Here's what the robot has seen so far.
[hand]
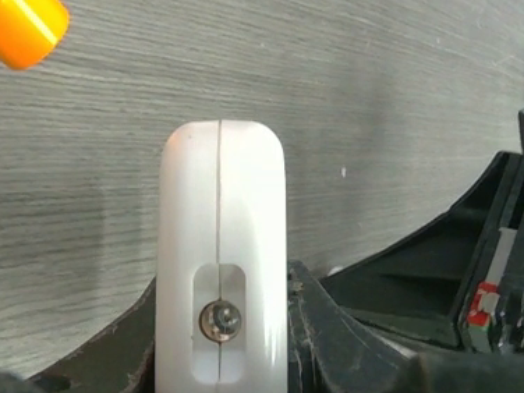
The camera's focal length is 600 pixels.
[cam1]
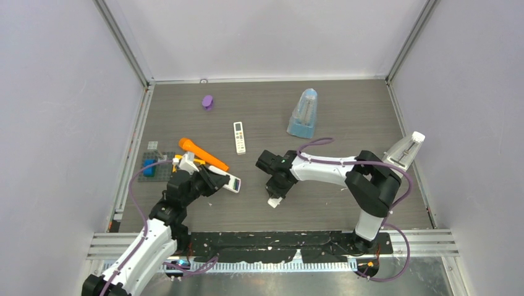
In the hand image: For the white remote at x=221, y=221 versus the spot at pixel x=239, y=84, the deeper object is the spot at pixel x=239, y=84.
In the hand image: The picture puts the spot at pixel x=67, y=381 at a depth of 2.9 in.
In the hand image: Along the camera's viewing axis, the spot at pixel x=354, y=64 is 14.1 in out.
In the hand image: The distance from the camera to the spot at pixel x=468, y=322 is 9.8 in.
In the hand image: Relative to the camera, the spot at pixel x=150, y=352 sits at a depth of 3.3 in.
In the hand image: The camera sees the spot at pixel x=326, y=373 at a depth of 3.0 in.
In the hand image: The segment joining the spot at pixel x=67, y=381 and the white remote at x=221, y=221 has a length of 1.1 in.
